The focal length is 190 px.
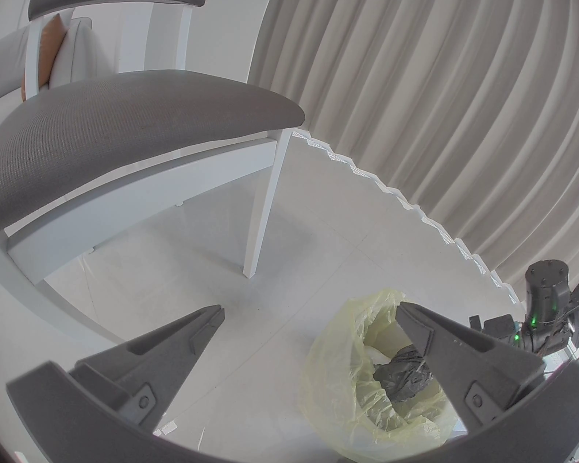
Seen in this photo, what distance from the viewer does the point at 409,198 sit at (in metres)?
1.089

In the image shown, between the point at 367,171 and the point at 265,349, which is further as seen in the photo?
the point at 367,171

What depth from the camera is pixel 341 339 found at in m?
0.244

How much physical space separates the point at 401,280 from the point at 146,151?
817 mm

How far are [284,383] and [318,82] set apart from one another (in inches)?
68.08

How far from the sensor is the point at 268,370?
15.12 inches

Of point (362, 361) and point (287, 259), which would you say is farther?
point (287, 259)

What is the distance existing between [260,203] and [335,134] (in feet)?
4.038

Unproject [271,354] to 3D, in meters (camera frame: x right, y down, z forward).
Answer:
(-0.046, 0.295, 0.411)

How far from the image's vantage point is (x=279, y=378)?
37.7 centimetres

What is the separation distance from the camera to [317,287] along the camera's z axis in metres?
0.568

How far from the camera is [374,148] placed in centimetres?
113.6

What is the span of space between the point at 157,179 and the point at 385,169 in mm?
1350

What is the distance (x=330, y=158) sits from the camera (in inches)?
51.13

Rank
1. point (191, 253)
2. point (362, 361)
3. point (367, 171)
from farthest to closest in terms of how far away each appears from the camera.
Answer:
point (367, 171) > point (191, 253) > point (362, 361)

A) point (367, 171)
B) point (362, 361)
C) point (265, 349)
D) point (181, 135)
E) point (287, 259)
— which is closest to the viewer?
point (181, 135)

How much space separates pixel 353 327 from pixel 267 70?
2045 millimetres

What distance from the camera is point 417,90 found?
815 millimetres

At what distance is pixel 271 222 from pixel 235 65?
1.698 m

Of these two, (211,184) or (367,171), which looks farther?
(367,171)

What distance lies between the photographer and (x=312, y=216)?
2.600 feet

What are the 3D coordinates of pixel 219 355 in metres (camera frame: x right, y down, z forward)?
(-0.162, 0.285, 0.380)

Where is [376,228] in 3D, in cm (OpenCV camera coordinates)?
(41.8, -0.8, 85.0)
